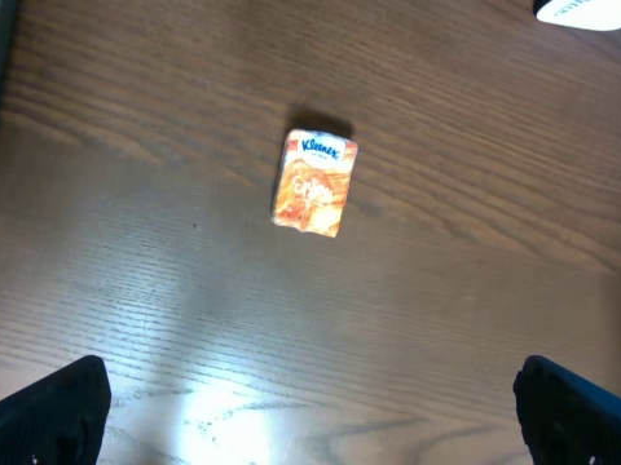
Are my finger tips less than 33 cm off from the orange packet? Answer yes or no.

yes

